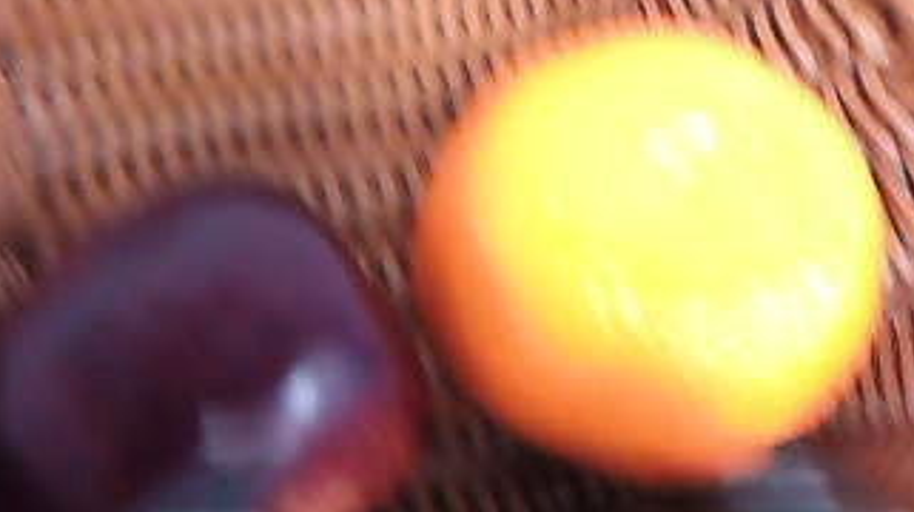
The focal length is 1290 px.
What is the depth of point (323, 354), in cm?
17.7
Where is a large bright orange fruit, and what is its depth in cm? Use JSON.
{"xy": [653, 237], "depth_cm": 19.1}
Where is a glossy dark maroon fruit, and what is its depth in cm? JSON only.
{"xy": [209, 342], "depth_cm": 17.2}
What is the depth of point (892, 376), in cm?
22.7
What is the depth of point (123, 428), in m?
0.17
